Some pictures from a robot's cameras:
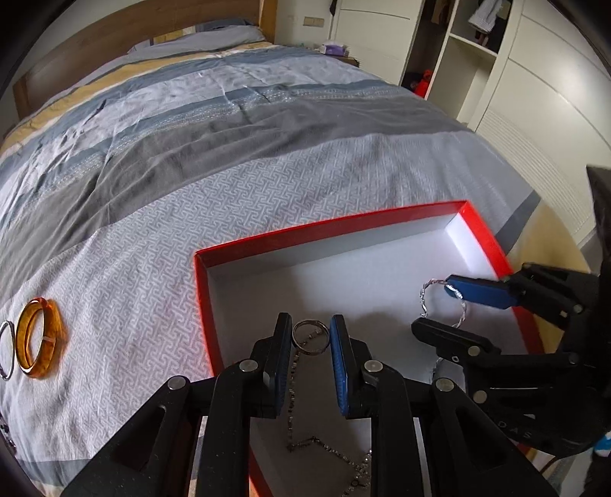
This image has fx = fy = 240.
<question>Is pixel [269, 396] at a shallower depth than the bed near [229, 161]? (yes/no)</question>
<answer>yes</answer>
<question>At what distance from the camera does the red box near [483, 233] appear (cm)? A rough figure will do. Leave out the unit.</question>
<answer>15</answer>
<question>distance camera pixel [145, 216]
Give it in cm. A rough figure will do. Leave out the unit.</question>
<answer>16</answer>
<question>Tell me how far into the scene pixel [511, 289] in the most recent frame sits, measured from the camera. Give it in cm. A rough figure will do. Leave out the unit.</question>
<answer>11</answer>
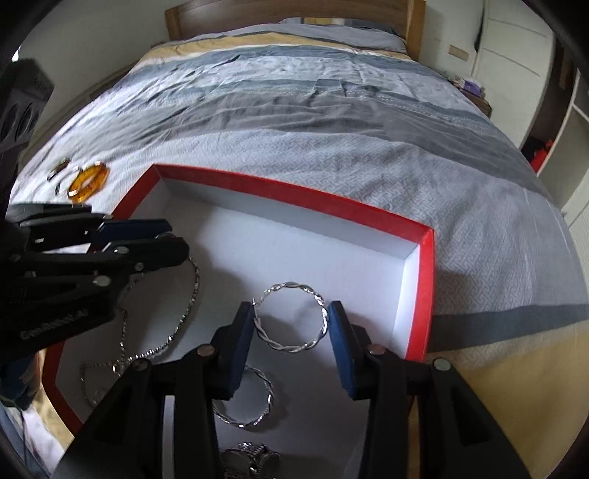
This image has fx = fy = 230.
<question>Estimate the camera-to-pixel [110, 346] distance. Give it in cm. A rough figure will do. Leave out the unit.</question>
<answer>11</answer>
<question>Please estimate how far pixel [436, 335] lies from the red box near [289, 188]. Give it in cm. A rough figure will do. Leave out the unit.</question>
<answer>12</answer>
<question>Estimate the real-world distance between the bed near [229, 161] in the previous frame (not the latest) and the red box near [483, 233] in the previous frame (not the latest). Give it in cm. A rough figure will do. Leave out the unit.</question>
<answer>23</answer>
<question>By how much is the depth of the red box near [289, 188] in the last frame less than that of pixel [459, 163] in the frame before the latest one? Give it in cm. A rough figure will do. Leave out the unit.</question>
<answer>13</answer>
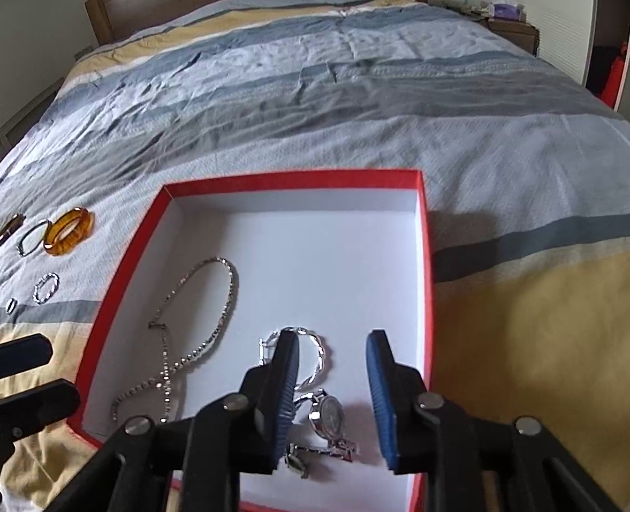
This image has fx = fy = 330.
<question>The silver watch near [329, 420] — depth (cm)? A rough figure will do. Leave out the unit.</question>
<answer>15</answer>
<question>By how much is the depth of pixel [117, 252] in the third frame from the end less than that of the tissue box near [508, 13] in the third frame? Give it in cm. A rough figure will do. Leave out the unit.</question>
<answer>94</answer>
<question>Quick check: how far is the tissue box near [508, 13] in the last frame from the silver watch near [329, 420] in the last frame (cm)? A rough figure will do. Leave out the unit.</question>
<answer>184</answer>
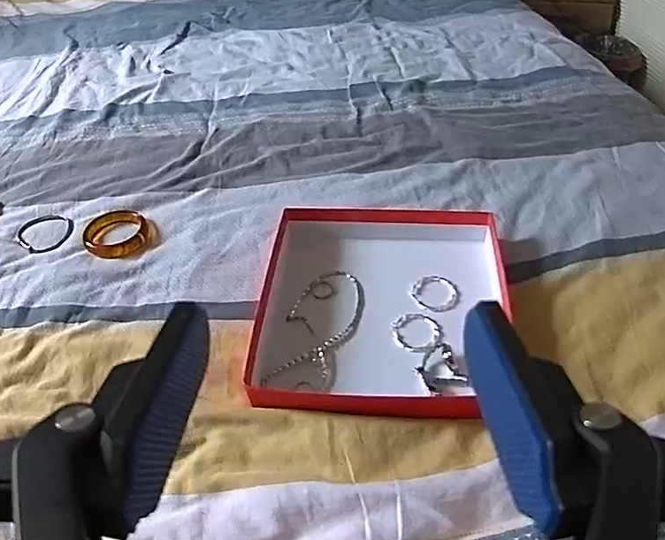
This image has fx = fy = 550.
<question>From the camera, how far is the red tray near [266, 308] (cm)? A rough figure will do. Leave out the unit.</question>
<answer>47</answer>
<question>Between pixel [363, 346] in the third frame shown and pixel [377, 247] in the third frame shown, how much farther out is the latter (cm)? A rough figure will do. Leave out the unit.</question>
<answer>4</answer>
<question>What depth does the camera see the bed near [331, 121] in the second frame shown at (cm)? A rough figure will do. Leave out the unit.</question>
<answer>24</answer>
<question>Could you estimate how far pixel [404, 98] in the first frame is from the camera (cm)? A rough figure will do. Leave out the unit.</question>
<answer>40</answer>
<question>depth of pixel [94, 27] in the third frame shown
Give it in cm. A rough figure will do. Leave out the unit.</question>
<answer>125</answer>
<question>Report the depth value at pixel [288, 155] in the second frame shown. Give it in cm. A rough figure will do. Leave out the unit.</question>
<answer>19</answer>
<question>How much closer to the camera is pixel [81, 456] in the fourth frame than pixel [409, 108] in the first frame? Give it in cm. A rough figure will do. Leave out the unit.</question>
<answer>29</answer>
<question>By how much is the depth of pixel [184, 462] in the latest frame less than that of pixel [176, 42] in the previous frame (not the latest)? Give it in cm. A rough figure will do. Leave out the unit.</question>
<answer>66</answer>
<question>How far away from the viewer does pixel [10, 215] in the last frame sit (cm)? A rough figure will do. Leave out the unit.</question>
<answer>60</answer>
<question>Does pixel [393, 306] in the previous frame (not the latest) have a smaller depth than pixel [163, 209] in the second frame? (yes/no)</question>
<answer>no</answer>
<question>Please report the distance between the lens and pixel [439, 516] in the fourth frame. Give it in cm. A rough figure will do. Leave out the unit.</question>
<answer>34</answer>
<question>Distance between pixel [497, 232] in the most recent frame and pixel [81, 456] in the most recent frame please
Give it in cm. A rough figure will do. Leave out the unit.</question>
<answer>46</answer>
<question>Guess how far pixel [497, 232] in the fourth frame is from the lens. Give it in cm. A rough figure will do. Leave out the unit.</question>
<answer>49</answer>
